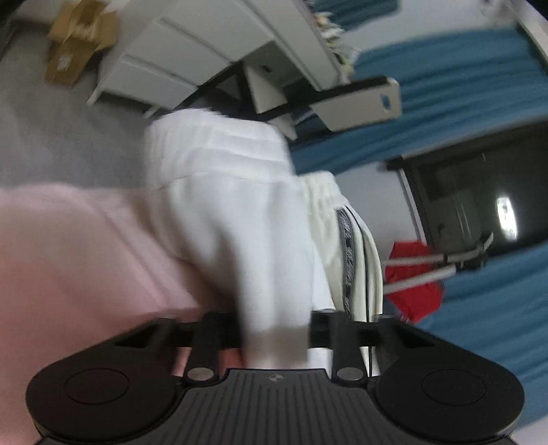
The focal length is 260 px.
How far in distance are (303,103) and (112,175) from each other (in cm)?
77.8

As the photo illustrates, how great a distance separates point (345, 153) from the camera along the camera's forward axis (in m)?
1.532

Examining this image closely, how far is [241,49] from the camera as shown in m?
0.728

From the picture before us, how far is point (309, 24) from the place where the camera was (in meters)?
0.671

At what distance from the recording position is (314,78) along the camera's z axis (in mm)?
1034

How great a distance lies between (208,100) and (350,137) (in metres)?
0.936

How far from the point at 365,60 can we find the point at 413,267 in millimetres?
1341

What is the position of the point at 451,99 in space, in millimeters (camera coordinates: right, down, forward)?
(1013, -812, 1071)

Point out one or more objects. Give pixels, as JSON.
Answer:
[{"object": "cardboard box", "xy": [75, 38]}, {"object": "trousers", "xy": [233, 212]}]

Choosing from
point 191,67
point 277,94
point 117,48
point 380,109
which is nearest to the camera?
point 117,48

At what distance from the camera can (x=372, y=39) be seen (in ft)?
3.826

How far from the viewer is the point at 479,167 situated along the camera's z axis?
118.9 cm

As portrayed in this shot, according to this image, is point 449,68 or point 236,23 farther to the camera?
point 449,68

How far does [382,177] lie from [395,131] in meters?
0.327

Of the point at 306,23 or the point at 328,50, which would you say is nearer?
the point at 306,23

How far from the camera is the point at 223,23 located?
577 millimetres

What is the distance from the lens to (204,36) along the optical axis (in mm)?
606

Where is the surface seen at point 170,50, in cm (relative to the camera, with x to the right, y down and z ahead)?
(-35.0, -61.6, 61.6)
